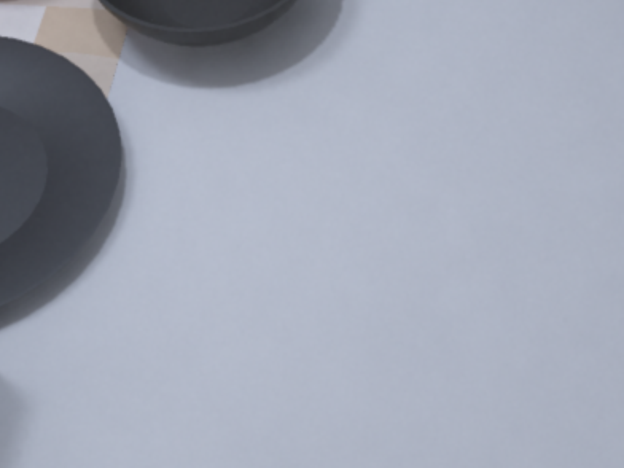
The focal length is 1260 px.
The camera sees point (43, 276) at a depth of 69 cm.
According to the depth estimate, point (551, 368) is 66 cm from the camera.
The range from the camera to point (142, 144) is 76 cm.
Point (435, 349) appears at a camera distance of 67 cm.
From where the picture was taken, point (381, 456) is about 64 cm away.
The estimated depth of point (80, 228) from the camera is 71 cm.
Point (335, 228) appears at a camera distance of 72 cm.
